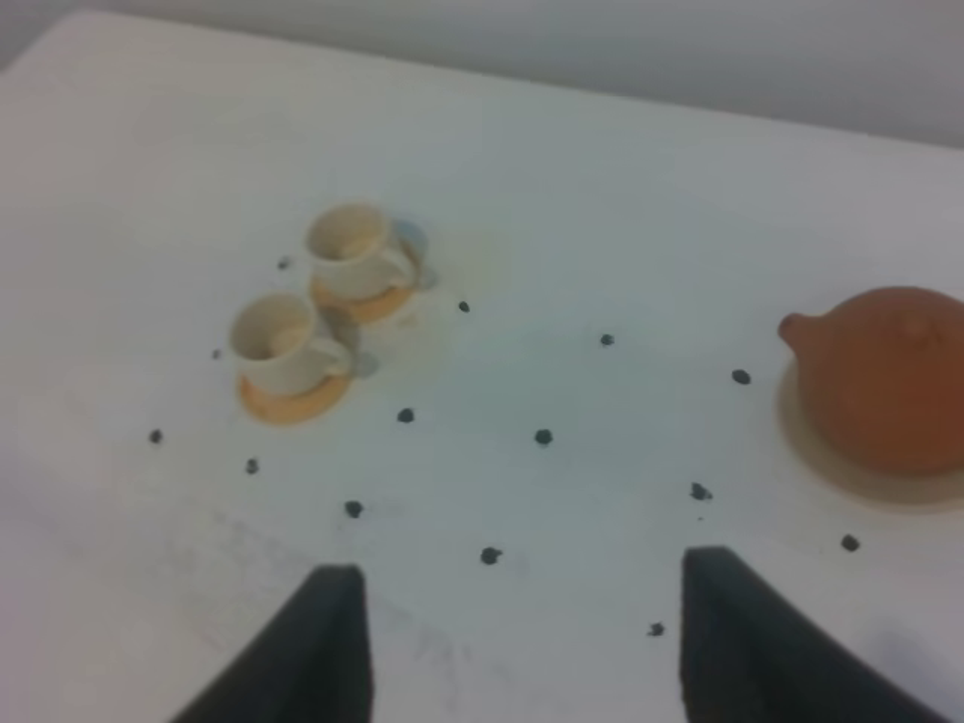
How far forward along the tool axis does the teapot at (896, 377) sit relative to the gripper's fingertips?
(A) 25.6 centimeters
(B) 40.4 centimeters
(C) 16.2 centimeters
(A) 25.6 centimeters
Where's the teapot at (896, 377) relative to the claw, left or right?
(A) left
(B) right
(B) right
